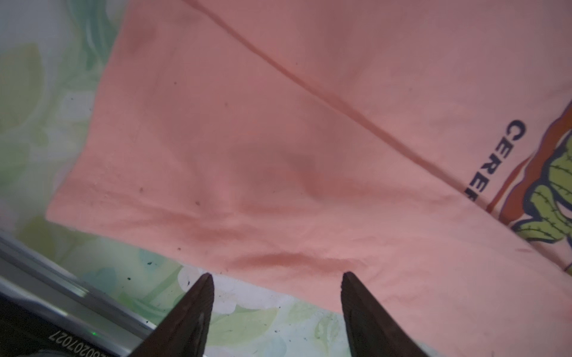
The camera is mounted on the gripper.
Question: How far to go forward till I'm level with the cloth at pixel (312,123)?
Answer: about 6.0cm

Question: lateral offset of the cloth from the gripper fingers?
Answer: 2.2cm to the right

Question: Seen from my wrist camera, is the cloth above or below my line, and how far?
Answer: 5.8cm up

